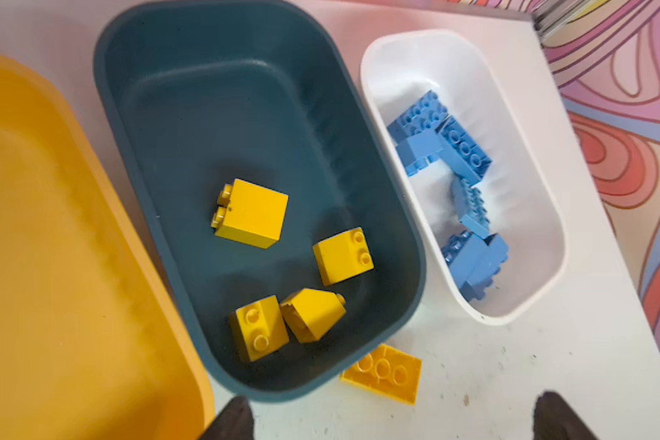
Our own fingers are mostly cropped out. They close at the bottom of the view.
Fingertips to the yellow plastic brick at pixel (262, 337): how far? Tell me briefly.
About 7.9 in straight-line.

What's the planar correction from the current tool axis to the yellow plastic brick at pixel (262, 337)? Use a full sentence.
Move the gripper 3.0 in to the left and 4.7 in down.

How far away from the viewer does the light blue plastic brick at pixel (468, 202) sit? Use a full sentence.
The light blue plastic brick at pixel (468, 202) sits about 15.9 in away.

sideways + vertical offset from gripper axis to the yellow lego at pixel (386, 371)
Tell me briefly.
It's 0.1 in to the right and 7.1 in down.

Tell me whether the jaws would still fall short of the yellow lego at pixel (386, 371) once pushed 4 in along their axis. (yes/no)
yes

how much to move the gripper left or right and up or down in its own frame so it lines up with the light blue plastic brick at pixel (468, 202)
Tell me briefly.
Move 3.1 in to the right and 4.5 in down.

